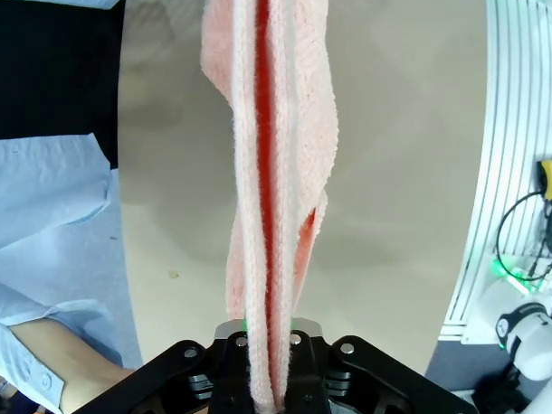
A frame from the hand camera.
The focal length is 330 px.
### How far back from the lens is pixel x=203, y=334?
Around 585 millimetres.

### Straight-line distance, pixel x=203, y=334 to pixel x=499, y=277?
Looks like 653 millimetres.

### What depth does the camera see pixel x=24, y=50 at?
It's about 300 millimetres away.

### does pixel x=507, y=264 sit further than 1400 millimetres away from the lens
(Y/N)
N

